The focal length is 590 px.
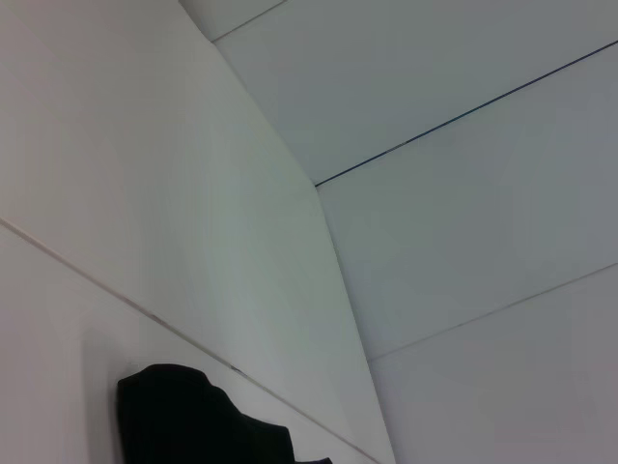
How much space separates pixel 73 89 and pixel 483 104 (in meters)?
0.84

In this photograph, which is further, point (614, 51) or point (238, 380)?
point (614, 51)

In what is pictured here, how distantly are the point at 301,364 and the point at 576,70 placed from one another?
762 millimetres

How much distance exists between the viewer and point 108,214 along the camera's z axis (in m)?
0.42

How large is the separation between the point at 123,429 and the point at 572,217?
825 millimetres

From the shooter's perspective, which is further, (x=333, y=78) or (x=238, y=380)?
(x=333, y=78)

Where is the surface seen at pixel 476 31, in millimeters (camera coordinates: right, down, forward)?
(288, -339, 984)

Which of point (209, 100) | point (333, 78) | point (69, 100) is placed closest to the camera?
point (69, 100)

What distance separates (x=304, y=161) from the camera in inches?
44.71

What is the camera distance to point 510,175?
3.364 feet

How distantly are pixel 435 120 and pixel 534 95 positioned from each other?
0.18 meters

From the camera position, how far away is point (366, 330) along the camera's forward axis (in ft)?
3.34

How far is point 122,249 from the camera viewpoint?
0.41 meters

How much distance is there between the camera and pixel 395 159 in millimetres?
1142

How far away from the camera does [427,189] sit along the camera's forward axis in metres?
1.08

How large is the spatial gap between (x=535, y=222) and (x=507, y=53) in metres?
0.30

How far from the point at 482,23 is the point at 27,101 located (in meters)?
0.80

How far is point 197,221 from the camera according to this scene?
0.56 meters

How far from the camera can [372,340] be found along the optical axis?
1.00 m

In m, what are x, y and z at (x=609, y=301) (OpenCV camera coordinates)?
(0.448, 0.096, 0.867)

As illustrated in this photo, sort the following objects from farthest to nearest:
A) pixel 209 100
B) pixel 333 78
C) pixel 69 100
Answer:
pixel 333 78, pixel 209 100, pixel 69 100

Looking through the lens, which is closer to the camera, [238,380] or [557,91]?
[238,380]

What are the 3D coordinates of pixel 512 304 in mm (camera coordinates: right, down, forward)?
(328, 109, 927)
